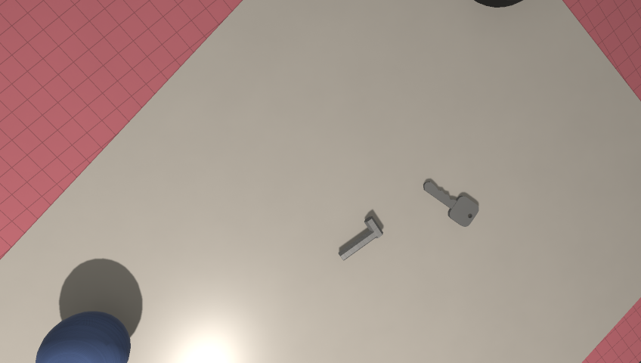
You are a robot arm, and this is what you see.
Tell me the distance from the viewpoint to the ball at (86, 340). Report lengths in centimeters. Answer in a sentence. -> Its depth is about 24.8 cm.
Tell me the distance from the viewpoint to the hex key at (363, 239). Report lengths in centimeters. Answer in a sentence. -> Its depth is about 31.1 cm.
Tell me the distance from the viewpoint to point (338, 149). Report lengths in centimeters. Answer in a sentence. -> Its depth is about 30.6 cm.
Tell me the distance from the viewpoint to point (13, 194). Report lengths in centimeters. Answer in a sentence. -> Its depth is about 27.4 cm.
